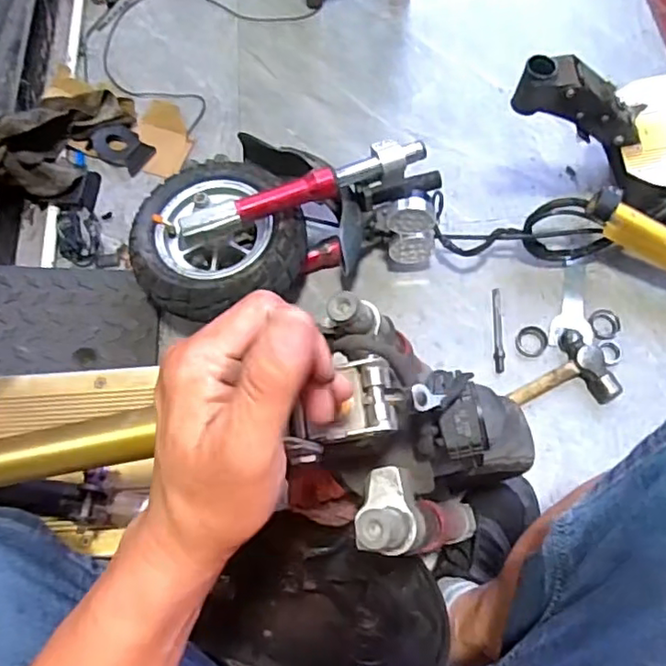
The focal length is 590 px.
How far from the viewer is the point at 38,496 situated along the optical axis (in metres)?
0.608

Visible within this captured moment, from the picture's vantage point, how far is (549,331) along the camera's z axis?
0.874 metres

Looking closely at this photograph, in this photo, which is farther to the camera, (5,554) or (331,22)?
(331,22)

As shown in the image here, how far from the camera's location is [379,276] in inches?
37.13

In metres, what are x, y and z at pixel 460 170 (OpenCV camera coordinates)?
(0.216, -0.277, 0.999)

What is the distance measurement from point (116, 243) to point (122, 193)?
105 mm

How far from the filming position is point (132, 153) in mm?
1038

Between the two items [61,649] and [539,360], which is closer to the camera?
[61,649]

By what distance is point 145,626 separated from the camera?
269 mm

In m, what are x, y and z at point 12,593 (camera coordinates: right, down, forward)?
(-0.218, 0.176, 0.413)

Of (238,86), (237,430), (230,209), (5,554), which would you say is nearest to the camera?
(237,430)

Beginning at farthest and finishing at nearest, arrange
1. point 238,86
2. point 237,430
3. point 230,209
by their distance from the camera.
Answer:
1. point 238,86
2. point 230,209
3. point 237,430

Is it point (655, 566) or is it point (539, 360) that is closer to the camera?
point (655, 566)

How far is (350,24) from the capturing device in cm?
114.5

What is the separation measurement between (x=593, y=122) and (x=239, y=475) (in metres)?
0.731

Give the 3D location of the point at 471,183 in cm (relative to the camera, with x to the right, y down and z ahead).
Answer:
(23.4, -25.3, 99.0)

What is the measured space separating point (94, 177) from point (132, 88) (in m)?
0.215

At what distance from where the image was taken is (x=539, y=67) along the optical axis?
2.333 ft

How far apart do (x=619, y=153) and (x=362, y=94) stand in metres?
0.468

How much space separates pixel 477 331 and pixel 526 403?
12.5 cm

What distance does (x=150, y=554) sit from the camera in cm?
27.6

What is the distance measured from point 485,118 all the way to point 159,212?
0.592 metres

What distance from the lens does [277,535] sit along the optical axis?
64.1cm
